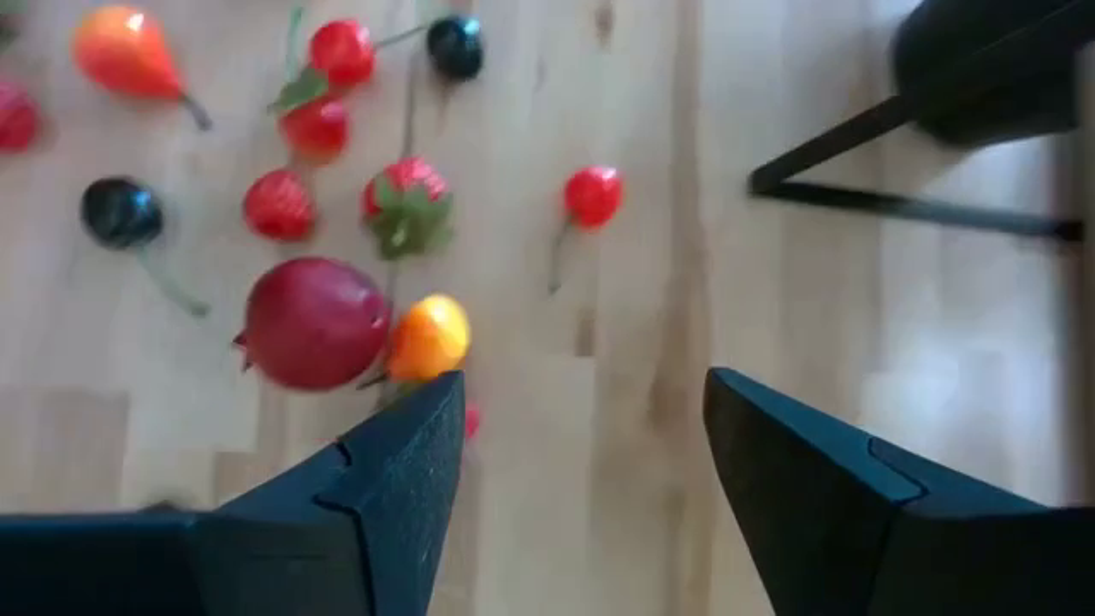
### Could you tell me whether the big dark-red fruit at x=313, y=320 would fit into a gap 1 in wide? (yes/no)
No

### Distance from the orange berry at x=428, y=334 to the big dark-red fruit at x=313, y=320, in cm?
Roughly 3.9 cm in a straight line.

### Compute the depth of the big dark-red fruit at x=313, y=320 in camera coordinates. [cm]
Its depth is about 18.0 cm.

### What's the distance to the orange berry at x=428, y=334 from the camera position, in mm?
199 mm.

